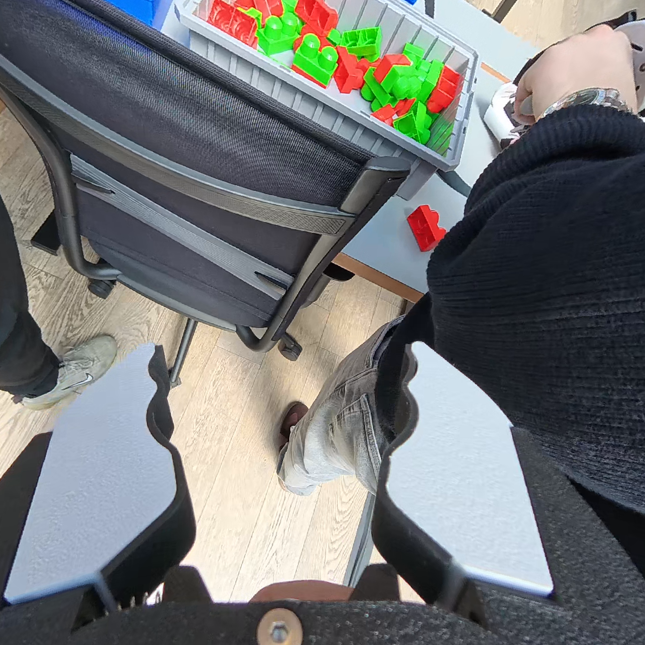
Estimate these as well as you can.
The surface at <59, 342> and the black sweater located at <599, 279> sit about 125 centimeters from each other.
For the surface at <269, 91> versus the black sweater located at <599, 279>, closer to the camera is the black sweater located at <599, 279>.
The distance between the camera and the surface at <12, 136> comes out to 122 centimeters.
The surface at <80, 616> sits 5 centimeters from the camera.
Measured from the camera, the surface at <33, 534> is 6 centimeters away.
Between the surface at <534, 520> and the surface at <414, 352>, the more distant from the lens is the surface at <414, 352>.
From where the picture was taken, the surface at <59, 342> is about 105 centimeters away.
